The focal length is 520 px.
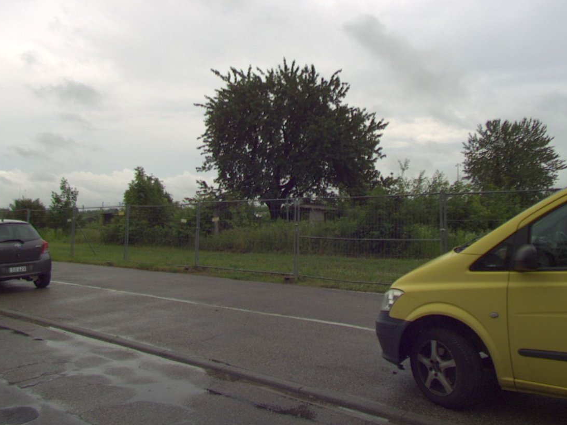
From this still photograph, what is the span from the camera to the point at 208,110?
110 feet

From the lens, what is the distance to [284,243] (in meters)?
21.8

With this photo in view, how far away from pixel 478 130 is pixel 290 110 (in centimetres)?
4187

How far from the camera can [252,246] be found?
74.6ft

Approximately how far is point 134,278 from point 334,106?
21.2 metres

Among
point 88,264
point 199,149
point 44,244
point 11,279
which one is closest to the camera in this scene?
point 11,279

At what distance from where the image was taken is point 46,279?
36.2 ft

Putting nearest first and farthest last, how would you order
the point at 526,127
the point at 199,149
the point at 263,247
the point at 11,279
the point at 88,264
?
1. the point at 11,279
2. the point at 88,264
3. the point at 263,247
4. the point at 199,149
5. the point at 526,127

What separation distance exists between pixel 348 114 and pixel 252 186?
300 inches

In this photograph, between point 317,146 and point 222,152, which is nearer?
point 317,146

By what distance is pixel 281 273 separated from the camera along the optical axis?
1358 centimetres

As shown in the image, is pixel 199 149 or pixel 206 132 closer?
pixel 206 132

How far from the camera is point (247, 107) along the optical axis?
31991mm

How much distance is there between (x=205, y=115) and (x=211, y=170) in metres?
3.63

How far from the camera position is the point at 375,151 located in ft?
107

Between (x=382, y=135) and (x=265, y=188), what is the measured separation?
8.38 metres

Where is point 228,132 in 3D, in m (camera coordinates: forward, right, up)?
(31.88, -3.42, 4.84)

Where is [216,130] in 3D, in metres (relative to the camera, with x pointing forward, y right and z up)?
(31.50, -4.18, 4.88)

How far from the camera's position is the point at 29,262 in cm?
1064

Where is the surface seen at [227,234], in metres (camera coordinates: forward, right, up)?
(23.75, -2.63, -0.96)

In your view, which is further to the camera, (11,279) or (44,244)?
(44,244)

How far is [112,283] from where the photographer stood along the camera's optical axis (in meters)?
12.1

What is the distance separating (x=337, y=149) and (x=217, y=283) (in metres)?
20.3
